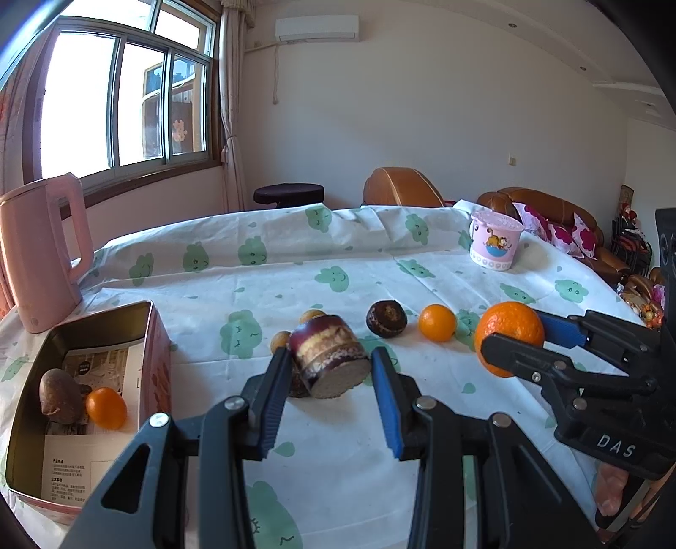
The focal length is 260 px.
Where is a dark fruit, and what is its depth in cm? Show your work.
Pixel: (385, 317)
Edges: (386, 300), (386, 338)
Size in the image = 338 - 300 = 38 px
Actual size ~ 3.7 cm
Distance = focal length * actual size / size in the image = 260 * 3.7 / 38 = 25.3 cm
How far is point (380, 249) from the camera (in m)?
0.41
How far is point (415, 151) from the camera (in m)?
2.17
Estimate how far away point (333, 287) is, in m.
0.32
